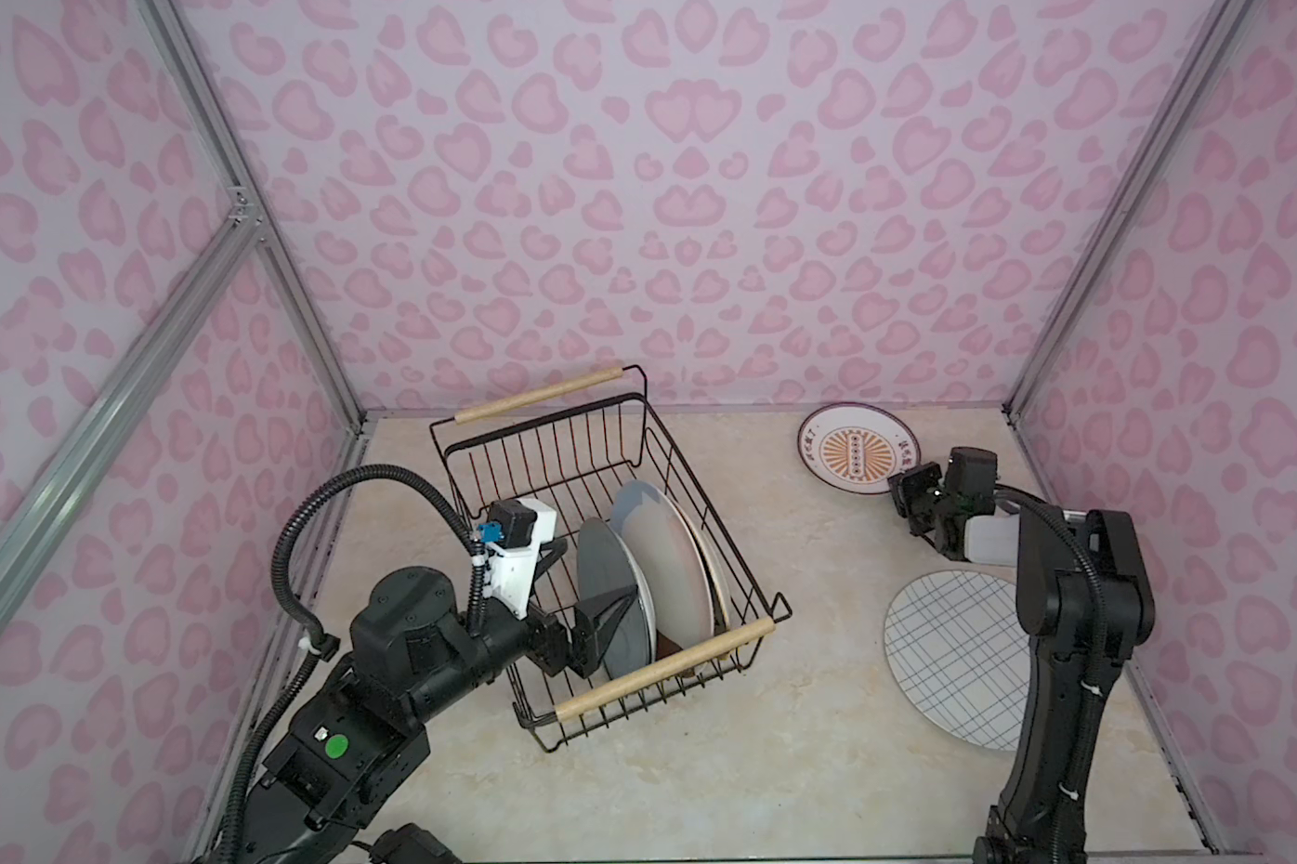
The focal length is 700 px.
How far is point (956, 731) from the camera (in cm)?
86.1
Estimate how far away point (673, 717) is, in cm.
88.5
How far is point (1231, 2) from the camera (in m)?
0.767
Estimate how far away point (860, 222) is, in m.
1.001
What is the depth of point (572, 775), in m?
0.842
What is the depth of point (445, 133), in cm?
90.0
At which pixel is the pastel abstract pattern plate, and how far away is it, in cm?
(684, 603), 84.1 cm
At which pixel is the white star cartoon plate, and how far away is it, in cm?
(712, 574), 78.5 cm
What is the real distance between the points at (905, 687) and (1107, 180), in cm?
74.1
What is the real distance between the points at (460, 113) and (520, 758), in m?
0.813
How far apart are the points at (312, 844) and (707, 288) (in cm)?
88.3
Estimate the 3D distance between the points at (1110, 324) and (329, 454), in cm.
127.1
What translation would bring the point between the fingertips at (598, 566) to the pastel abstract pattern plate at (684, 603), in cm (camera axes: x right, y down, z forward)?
8.9, 7.2, 19.2
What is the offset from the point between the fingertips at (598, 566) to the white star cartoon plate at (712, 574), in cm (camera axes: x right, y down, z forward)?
11.8, 2.8, 13.6
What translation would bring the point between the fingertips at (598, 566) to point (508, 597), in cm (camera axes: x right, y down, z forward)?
-6.7, 1.4, -8.5
